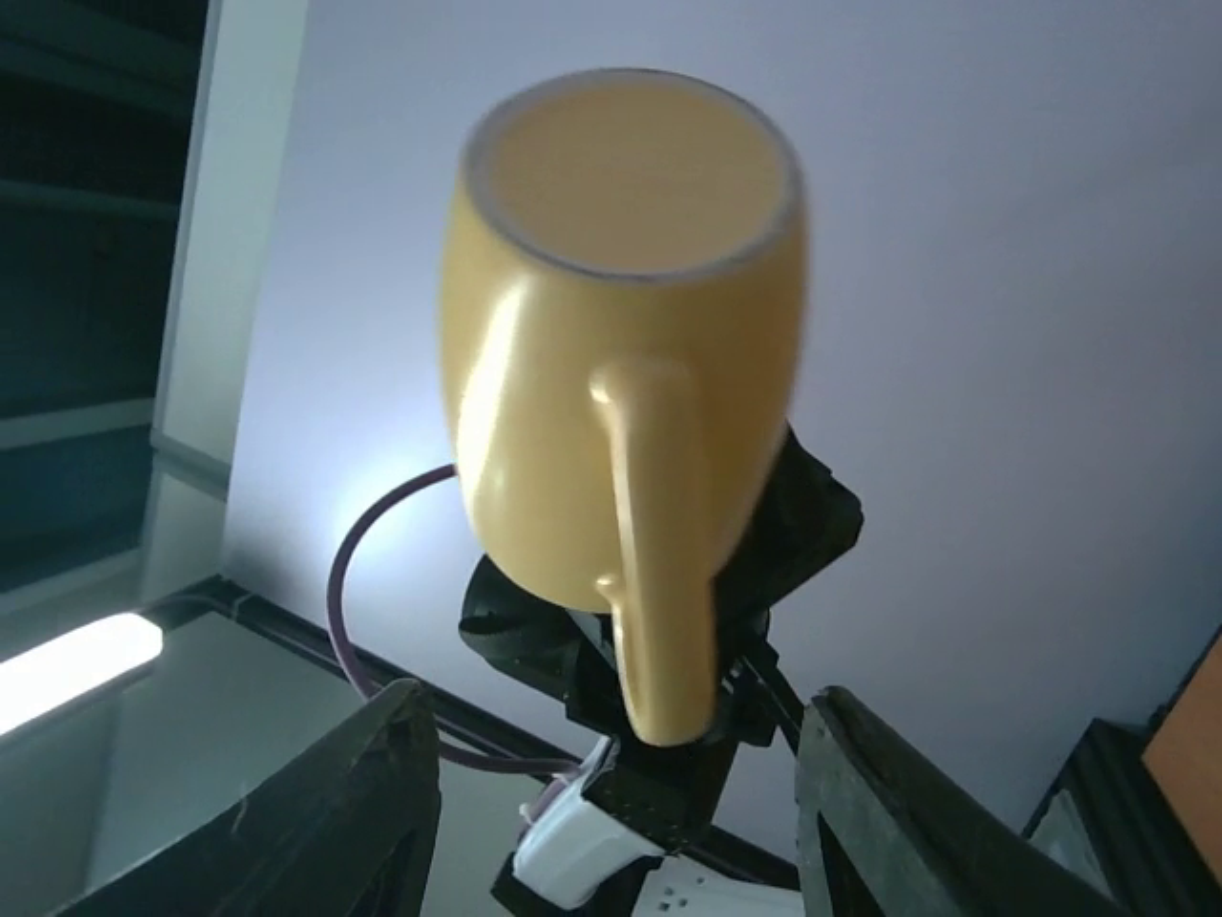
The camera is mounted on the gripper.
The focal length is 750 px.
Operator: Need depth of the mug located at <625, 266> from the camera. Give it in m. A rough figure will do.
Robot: 0.11 metres
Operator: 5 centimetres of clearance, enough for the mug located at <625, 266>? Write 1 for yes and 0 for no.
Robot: 0
